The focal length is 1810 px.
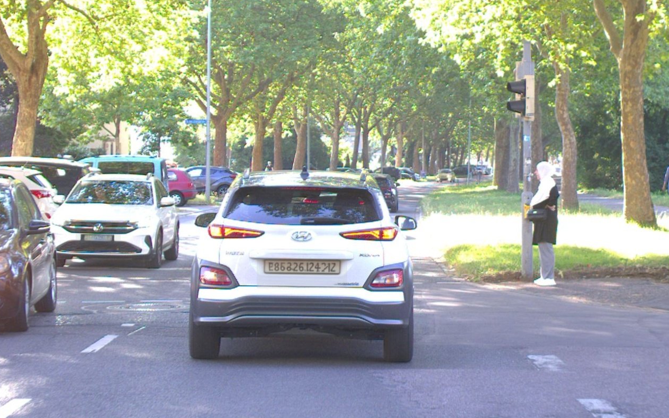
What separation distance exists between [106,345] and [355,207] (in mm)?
3183

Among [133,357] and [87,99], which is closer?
[133,357]

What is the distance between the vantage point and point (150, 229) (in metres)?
28.3

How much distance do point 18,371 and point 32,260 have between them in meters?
3.22

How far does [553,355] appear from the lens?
1573cm

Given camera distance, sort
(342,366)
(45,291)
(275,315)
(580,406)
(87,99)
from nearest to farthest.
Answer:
(580,406) → (275,315) → (342,366) → (45,291) → (87,99)

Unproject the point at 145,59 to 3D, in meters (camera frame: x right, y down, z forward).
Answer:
(-5.29, -4.16, 50.88)

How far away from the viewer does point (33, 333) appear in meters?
17.1

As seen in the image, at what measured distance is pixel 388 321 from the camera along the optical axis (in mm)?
13702

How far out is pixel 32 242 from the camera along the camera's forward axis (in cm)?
1711

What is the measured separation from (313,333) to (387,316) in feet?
1.93

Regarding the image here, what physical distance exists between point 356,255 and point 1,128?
5876 centimetres

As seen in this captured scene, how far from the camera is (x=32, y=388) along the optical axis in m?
12.8

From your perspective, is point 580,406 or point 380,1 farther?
point 380,1

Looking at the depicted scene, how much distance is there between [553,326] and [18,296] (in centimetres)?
552

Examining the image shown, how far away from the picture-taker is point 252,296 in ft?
45.0

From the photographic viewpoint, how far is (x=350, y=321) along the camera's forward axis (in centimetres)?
1364

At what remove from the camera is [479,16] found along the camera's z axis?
51206 mm

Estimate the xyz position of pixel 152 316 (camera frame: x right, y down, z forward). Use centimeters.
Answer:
(-194, 114, 1939)

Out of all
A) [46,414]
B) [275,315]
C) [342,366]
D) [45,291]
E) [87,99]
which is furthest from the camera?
[87,99]

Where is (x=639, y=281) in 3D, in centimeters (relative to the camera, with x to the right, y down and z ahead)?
(422, 100, 2514)

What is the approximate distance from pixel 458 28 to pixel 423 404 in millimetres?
38803

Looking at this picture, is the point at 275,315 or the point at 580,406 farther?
the point at 275,315
